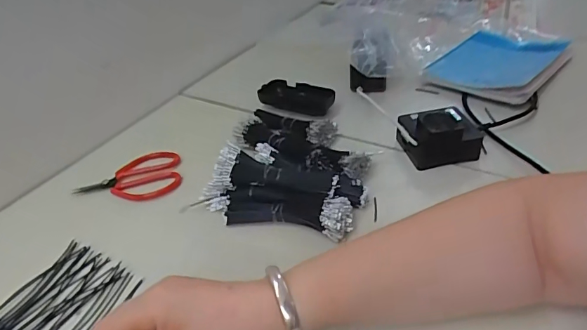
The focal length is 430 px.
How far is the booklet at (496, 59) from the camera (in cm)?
66.4
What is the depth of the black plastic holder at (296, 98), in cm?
63.9
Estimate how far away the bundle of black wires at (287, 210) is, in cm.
45.4
